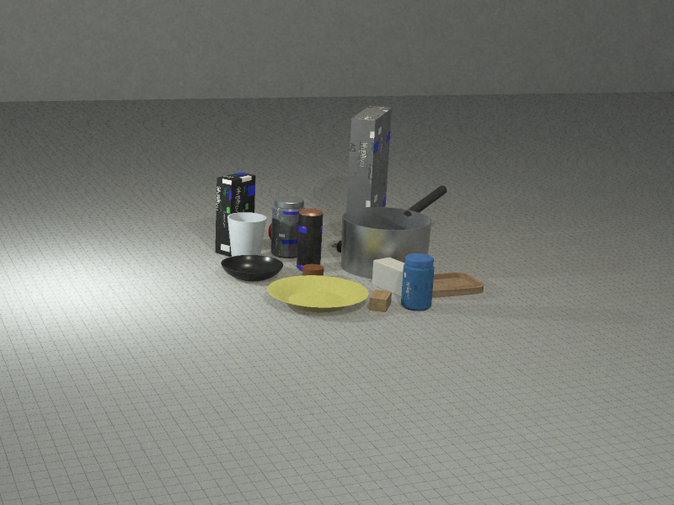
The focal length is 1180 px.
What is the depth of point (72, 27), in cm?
451.2
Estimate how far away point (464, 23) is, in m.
5.161
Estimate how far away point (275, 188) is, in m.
3.358
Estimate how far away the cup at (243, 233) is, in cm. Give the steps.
Actual span: about 7.4 cm
Opposite edges: (229, 234), (263, 232)
Span in pixels = sqrt((263 - 229)^2 + (234 - 232)^2) = 34 px
Distance from the camera = focal length * actual span / span in pixels = 1180 * 7.4 / 34 = 256.8 cm
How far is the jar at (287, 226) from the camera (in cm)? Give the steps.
Actual span: about 14.0 cm
Opposite edges: (286, 258), (289, 196)
Span in pixels = sqrt((289 - 286)^2 + (258 - 196)^2) = 62 px
Distance from the camera = focal length * actual span / span in pixels = 1180 * 14.0 / 62 = 266.5 cm
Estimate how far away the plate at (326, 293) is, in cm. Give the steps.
Actual span: about 20.3 cm
Opposite edges: (269, 293), (368, 293)
Span in pixels = 368 - 269 = 99 px
Distance from the camera = focal length * actual span / span in pixels = 1180 * 20.3 / 99 = 242.0 cm
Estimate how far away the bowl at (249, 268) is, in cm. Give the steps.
Actual span: about 12.7 cm
Opposite edges: (222, 268), (281, 268)
Span in pixels = 281 - 222 = 59 px
Distance from the camera = focal length * actual span / span in pixels = 1180 * 12.7 / 59 = 254.0 cm
